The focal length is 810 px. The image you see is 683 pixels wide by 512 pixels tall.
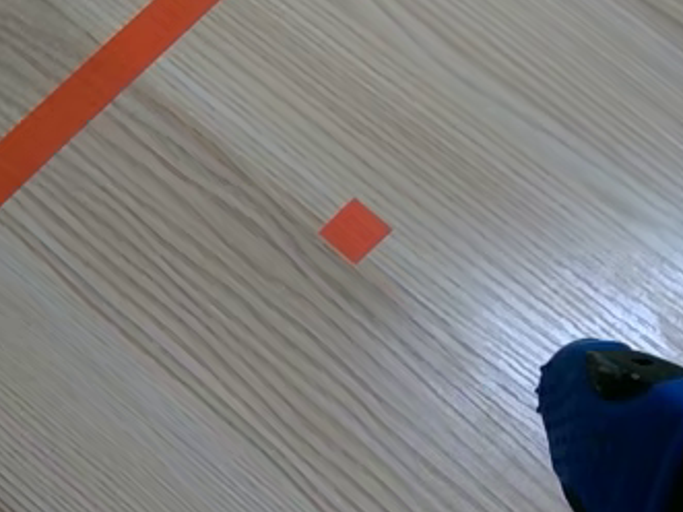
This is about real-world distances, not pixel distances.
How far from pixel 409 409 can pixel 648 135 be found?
0.495 feet

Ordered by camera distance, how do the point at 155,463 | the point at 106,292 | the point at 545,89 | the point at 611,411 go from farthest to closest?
the point at 545,89 → the point at 106,292 → the point at 155,463 → the point at 611,411

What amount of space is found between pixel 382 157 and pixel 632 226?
0.100 metres

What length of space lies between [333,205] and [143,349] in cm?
9.0

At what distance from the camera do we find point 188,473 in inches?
10.71

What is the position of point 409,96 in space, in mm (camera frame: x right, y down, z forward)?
(27, -63, 334)

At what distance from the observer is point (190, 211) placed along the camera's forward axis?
30.8 cm

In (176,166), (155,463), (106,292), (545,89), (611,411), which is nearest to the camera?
(611,411)

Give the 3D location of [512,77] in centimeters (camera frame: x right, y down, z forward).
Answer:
(6.9, -7.2, 34.1)

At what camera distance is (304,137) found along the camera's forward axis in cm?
32.3

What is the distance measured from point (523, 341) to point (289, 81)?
0.451 ft

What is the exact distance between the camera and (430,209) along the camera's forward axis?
31.7 centimetres

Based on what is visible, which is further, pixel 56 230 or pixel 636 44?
pixel 636 44

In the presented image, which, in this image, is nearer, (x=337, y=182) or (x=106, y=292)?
(x=106, y=292)

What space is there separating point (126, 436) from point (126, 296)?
0.052 meters

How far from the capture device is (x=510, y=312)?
11.97 inches

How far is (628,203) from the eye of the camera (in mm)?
325

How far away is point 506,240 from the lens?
12.38 inches

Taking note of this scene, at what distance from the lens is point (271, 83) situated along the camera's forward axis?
0.331 meters

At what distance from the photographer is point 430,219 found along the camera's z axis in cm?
31.5

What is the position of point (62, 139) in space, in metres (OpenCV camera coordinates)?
(-0.108, -0.045, 0.314)

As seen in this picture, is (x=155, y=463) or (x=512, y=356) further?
(x=512, y=356)

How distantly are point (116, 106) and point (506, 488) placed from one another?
0.207 m
